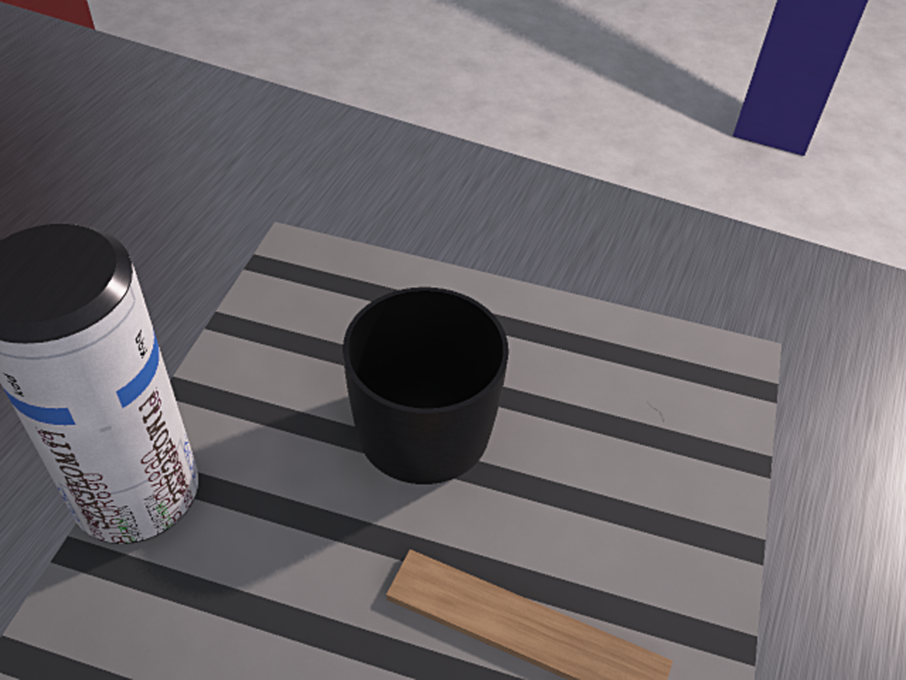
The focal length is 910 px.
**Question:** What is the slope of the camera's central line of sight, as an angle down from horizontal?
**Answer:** 49°

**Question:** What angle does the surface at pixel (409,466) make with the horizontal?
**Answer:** 85°

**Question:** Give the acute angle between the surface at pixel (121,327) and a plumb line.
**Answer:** 0°

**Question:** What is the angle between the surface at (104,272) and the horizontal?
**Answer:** 0°

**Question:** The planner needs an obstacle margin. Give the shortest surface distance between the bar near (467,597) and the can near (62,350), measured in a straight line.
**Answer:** 93 millimetres

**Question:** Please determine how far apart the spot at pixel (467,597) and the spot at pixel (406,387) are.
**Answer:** 107 millimetres

